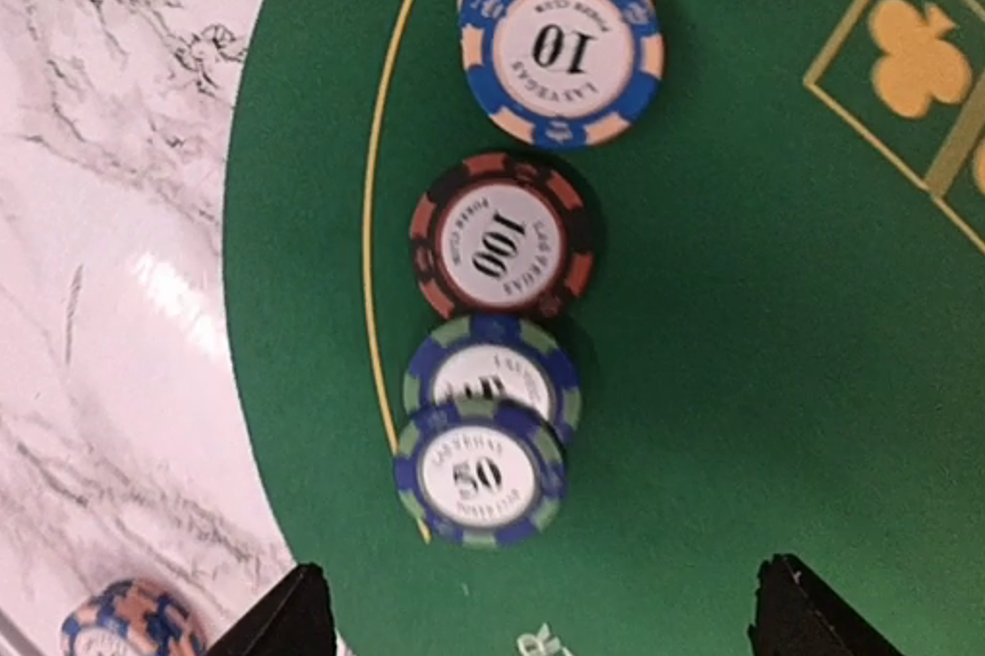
<question>Turning the image 90 degrees clockwise, in which half would the green felt at (819, 376) land, top or bottom?</question>
<answer>bottom</answer>
<question>After mirroring the image top-to-bottom, is the green felt at (819, 376) on the left or right side?</question>
<answer>right</answer>
